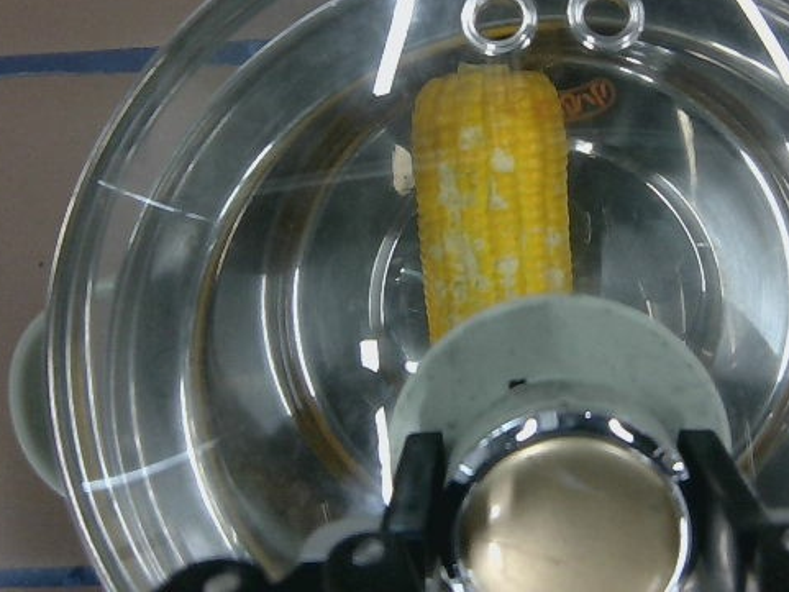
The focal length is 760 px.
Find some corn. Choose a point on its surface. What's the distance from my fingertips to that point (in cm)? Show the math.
Where the fingertips would meet: at (559, 473), depth ~ 16.0 cm
Corn: at (487, 123), depth ~ 22.1 cm
Ahead = object depth - fingertip depth = 22.1 - 16.0 = 6.1 cm
Right of the fingertips ~ -1.6 cm
Down from the fingertips ~ -7.9 cm
Total distance = sqrt(ahead**2 + right**2 + down**2) = sqrt(6.1**2 + (-1.6)**2 + (-7.9)**2) = 10.1 cm
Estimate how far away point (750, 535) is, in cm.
11.5
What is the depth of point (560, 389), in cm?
14.9
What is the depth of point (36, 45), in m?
0.323
